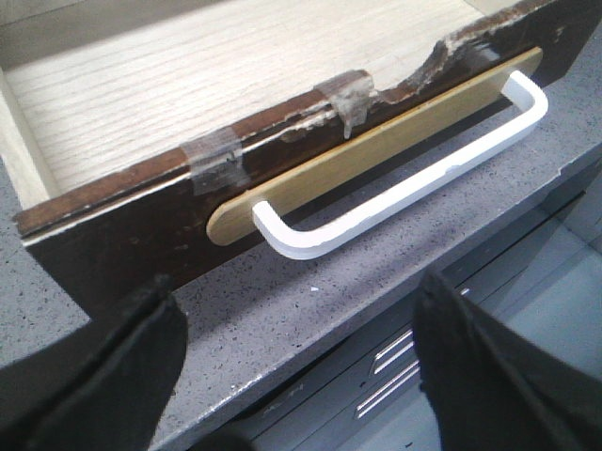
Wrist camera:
**Question:** ok so point (338,182) and point (370,41), which one is further away from the camera in this shot
A. point (338,182)
B. point (370,41)
**Answer:** B

**Question:** If you measured from the camera, would point (147,237) or point (203,60) be closer?
A. point (203,60)
B. point (147,237)
**Answer:** B

**Question:** Is point (28,18) less than 0.57 m from the camera?
A. No
B. Yes
**Answer:** B

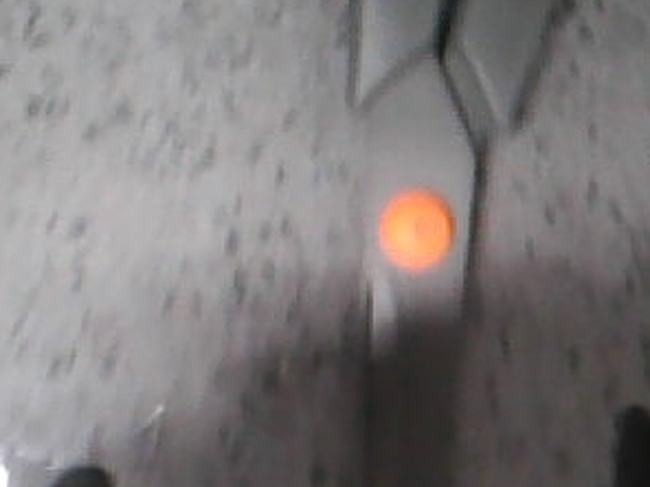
**Question:** Is point (648,18) less than 0.3 m from the camera?
A. Yes
B. No
**Answer:** A

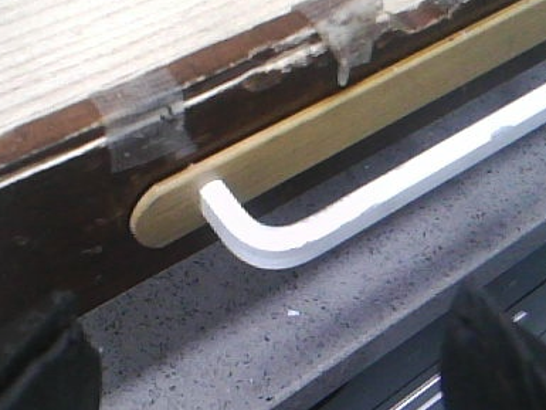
**Question:** Is point (209,260) less than 0.2 m from the camera?
A. Yes
B. No
**Answer:** B

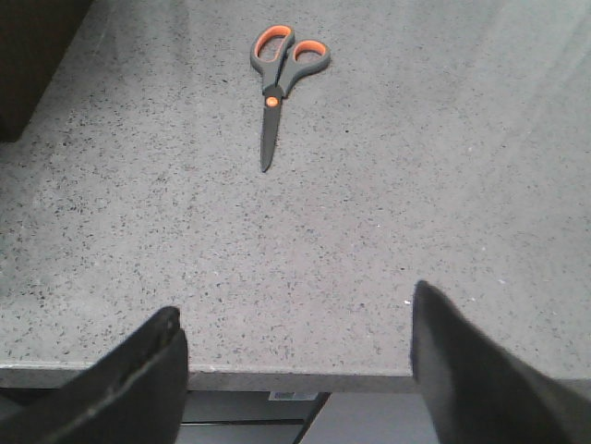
**Question:** Is point (341,254) less than 0.8 m from the camera?
A. No
B. Yes
**Answer:** B

